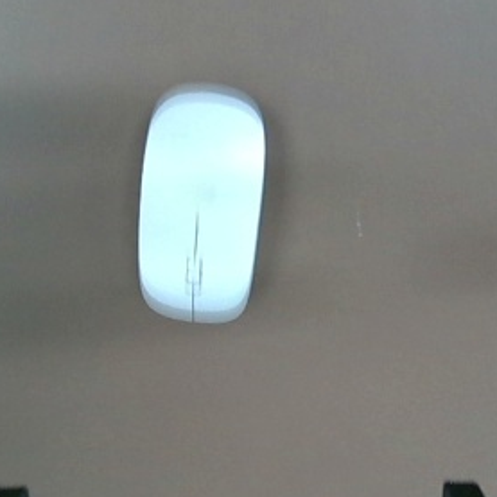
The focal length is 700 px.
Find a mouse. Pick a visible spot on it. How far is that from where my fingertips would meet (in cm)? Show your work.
Where the fingertips would meet: pixel (240, 496), depth ~ 16.4 cm
Mouse: pixel (203, 158), depth ~ 34.1 cm
Forward = object depth - fingertip depth = 34.1 - 16.4 = 17.7 cm
Right of the fingertips ~ -2.9 cm
Down from the fingertips ~ -9.9 cm
Straight-line distance = sqrt(forward**2 + right**2 + down**2) = sqrt(17.7**2 + (-2.9)**2 + (-9.9)**2) = 20.5 cm
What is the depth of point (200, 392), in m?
0.387
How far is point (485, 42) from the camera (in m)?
0.329
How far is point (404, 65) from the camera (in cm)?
33.4
